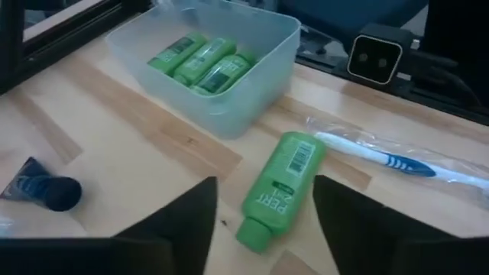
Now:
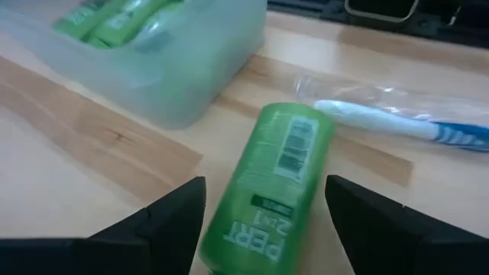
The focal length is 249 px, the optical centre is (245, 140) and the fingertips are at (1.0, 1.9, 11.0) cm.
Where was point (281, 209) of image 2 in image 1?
[288, 189]
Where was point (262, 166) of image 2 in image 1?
[280, 166]
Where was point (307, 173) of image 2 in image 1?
[304, 173]
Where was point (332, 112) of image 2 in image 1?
[325, 141]
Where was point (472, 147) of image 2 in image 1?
[406, 171]
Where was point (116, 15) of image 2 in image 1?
[193, 60]
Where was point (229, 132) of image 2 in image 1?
[261, 145]
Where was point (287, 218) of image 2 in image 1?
[290, 195]
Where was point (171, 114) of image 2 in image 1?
[227, 130]
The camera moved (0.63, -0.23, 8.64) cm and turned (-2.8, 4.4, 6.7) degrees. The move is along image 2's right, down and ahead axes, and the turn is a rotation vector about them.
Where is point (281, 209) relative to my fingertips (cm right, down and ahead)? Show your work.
Same point in image 1: (288, 189)
Lens distortion: small
Corrected for the turn = (288, 189) rotated by (2.8, -4.4, -6.7) degrees = (273, 172)
Disparity in y = 172 - 209 = -37 px
Pixels from centre = 172 - 140 = 32 px
Depth = (focal length * move down - pixels from centre * move ahead) / disparity = (249 * (-0.23) - 32 * 8.64) / (-37) = (-57.27 - 276.48) / (-37) = -333.75 / (-37) = 9.0 cm
Right of the camera = (x - centre x) * depth / focal length = (281 - 245) * 9.0 / 249 = 1.3 cm
Down from the camera = (y - centre y) * depth / focal length = (209 - 140) * 9.0 / 249 = 2.5 cm
From the fingertips = (right, down, depth) - fingertips = (1.3, 2.5, 9.0) - (1.0, 1.9, 11.0) = (0.3, 0.6, -2.0) cm
Between the fingers? yes
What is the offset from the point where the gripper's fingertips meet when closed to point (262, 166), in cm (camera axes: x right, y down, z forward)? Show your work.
Same point in image 1: (280, 166)
Lens distortion: small
Corrected for the turn = (280, 166) rotated by (2.8, -4.4, -6.7) degrees = (263, 151)
Disparity in y = 151 - 166 = -15 px
Pixels from centre = 151 - 140 = 11 px
Depth = (focal length * move down - pixels from centre * move ahead) / disparity = (249 * (-0.23) - 11 * 8.64) / (-15) = (-57.27 - 95.04) / (-15) = -152.31 / (-15) = 10.2 cm
Right of the camera = (x - centre x) * depth / focal length = (262 - 245) * 10.2 / 249 = 0.7 cm
Down from the camera = (y - centre y) * depth / focal length = (166 - 140) * 10.2 / 249 = 1.1 cm
From the fingertips = (right, down, depth) - fingertips = (0.7, 1.1, 10.2) - (1.0, 1.9, 11.0) = (-0.3, -0.8, -0.8) cm
Between the fingers? maybe
